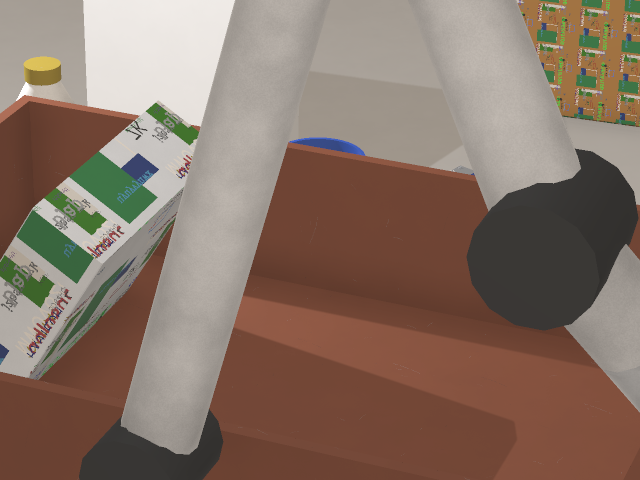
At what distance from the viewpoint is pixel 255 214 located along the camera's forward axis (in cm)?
118.1

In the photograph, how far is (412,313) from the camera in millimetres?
1722

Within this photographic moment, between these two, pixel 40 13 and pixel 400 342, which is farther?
pixel 40 13

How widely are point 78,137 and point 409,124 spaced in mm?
1926

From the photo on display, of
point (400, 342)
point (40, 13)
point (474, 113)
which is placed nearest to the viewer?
point (474, 113)

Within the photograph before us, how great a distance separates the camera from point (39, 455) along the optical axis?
55.68 inches

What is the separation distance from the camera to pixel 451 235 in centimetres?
169.1

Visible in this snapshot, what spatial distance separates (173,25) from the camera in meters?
3.11

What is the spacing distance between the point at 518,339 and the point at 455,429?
0.14 meters

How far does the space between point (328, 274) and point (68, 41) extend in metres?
2.31

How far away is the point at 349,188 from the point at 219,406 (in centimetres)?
21.4

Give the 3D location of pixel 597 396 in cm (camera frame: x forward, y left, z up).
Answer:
(161.6, -20.1, -11.3)

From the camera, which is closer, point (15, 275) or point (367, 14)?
point (15, 275)

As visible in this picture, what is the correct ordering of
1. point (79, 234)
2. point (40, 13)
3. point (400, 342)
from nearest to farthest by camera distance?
1. point (79, 234)
2. point (400, 342)
3. point (40, 13)

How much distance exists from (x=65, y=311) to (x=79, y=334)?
13.7cm

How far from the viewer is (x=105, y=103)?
3201 millimetres

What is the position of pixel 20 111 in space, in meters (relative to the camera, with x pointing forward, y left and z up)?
(1.775, 0.238, 0.102)

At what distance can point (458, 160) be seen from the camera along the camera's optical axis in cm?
355.3

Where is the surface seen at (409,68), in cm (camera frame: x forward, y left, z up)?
(388.5, -15.6, 29.8)

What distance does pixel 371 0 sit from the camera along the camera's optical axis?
4.17m

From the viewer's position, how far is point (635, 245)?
163.5 centimetres

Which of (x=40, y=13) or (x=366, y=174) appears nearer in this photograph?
(x=366, y=174)

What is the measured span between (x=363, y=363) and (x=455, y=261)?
0.370 feet
